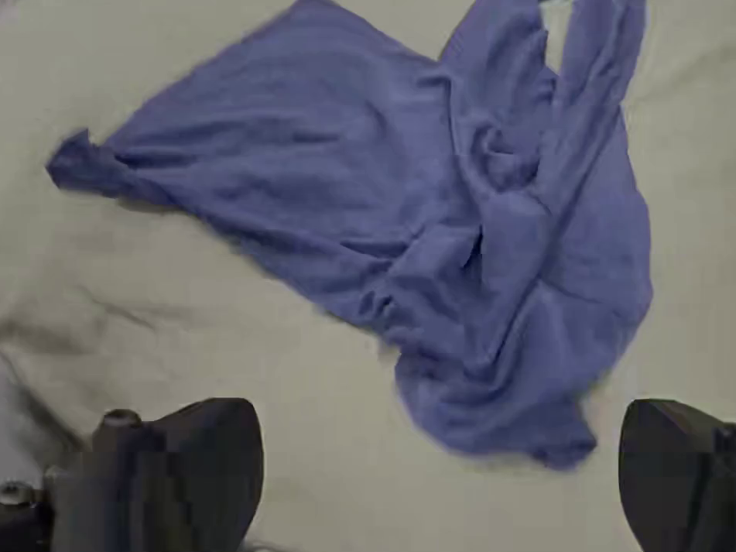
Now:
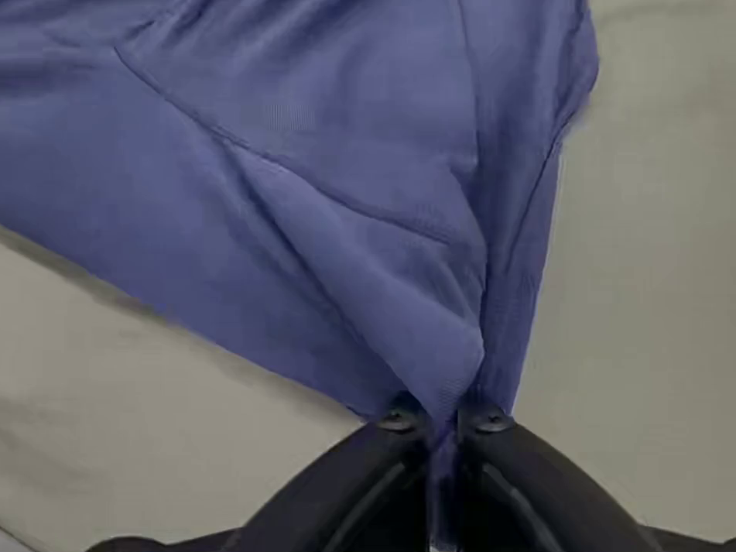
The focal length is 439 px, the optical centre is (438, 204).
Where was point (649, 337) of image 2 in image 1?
[733, 417]
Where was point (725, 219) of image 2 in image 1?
out of view
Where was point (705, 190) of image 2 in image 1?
out of view
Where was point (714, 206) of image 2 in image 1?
out of view
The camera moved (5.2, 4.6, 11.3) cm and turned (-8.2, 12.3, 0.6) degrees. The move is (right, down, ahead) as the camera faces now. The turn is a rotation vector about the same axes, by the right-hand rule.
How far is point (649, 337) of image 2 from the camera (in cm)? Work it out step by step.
In image 1: (733, 417)
Lens distortion: too large to triangulate
Estimated depth ≈ 17.8 cm
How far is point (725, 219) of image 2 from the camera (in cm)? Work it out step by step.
In image 1: out of view, so can't triangulate
Estimated depth ≈ 20.9 cm
